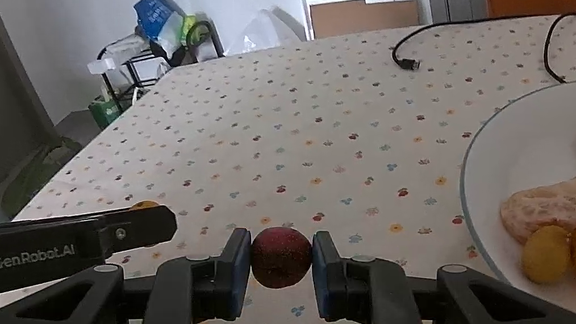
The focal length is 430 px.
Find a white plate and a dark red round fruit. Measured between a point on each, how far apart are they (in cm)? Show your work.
White plate: at (529, 145), depth: about 23.1 cm
Dark red round fruit: at (279, 250), depth: about 12.3 cm
Offset in the image plane: about 15.4 cm
Depth offset = 23.1 - 12.3 = 10.8 cm
Straight-line distance = sqrt(offset in the image plane^2 + depth offset^2) = sqrt(15.4^2 + 10.8^2) = 18.8 cm
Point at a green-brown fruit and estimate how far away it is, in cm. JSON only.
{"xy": [548, 253], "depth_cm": 15.7}
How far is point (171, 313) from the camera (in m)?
0.071
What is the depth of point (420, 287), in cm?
8.8
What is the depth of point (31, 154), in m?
2.430
